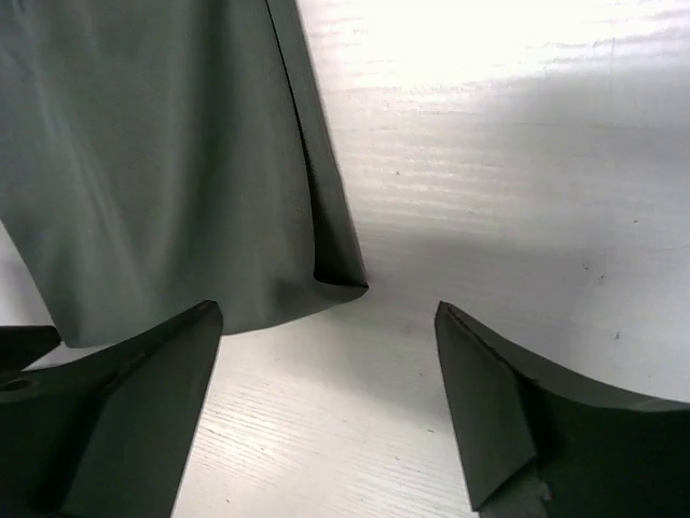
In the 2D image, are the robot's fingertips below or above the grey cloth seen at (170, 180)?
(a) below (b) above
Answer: (a) below
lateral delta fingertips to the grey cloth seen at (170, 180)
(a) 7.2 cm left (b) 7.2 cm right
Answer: (a) 7.2 cm left
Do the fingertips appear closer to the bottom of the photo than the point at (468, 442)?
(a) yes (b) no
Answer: (b) no
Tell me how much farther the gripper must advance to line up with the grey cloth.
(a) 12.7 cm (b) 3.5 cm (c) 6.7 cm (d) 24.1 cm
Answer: (c) 6.7 cm
